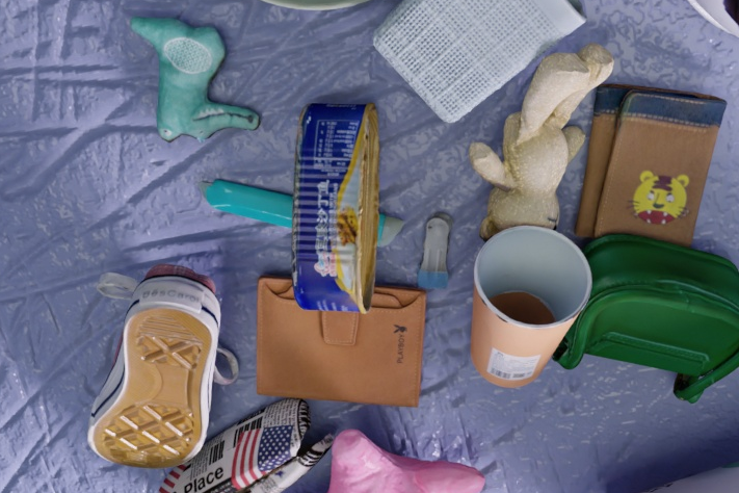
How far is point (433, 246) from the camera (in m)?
0.71
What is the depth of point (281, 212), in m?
0.71
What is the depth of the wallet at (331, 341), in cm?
74.4
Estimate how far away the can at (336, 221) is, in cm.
67.1
